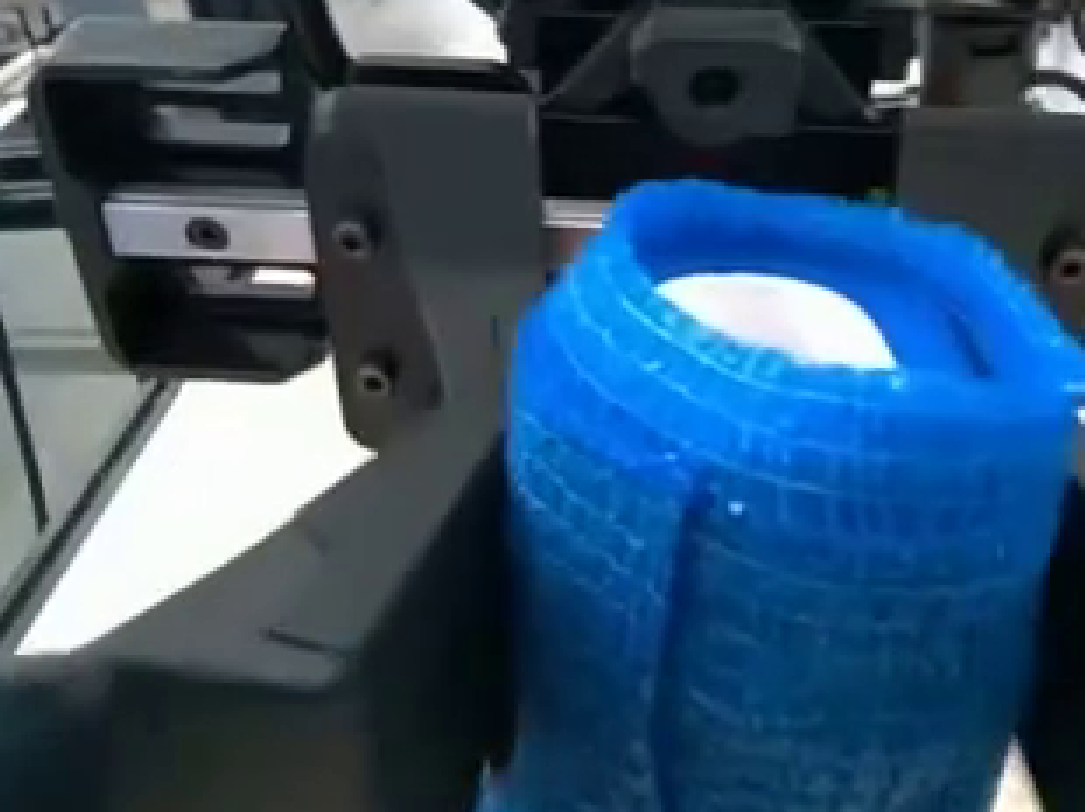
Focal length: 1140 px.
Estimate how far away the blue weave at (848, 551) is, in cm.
7.9
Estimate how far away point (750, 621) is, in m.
0.074
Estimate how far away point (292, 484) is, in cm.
42.1
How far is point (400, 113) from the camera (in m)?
0.138
